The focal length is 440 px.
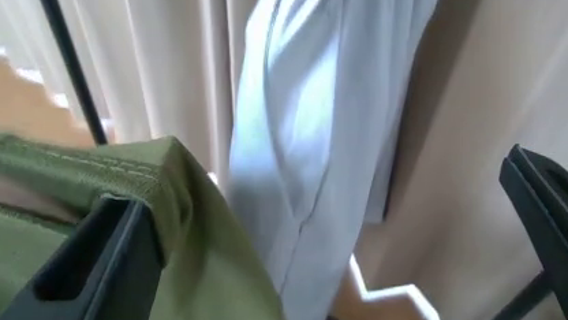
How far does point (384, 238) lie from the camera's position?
986 millimetres

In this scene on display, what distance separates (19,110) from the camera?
1354 millimetres

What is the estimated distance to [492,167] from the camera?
71.7 centimetres

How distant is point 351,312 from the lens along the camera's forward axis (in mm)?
1026

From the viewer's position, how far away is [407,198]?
0.85 m

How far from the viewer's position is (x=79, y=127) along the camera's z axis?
1.33m

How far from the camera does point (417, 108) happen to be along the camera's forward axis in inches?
26.75
